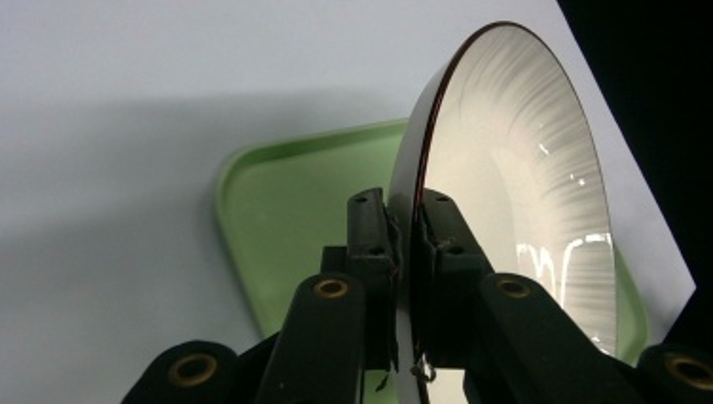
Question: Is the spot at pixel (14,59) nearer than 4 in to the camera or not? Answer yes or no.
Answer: no

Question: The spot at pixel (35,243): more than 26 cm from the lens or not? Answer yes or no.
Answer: no

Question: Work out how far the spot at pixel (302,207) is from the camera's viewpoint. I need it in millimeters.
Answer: 238 mm

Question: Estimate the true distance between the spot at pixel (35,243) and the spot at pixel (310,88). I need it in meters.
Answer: 0.174 m

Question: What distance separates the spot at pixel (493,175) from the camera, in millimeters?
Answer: 194 mm

